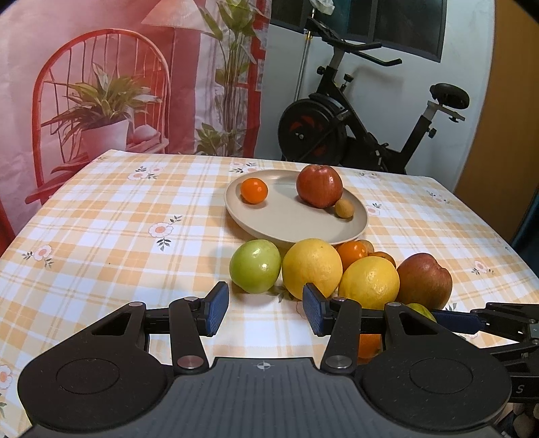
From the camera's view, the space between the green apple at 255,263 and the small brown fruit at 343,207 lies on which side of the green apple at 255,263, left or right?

right

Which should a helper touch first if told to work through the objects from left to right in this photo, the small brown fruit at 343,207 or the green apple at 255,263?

the green apple

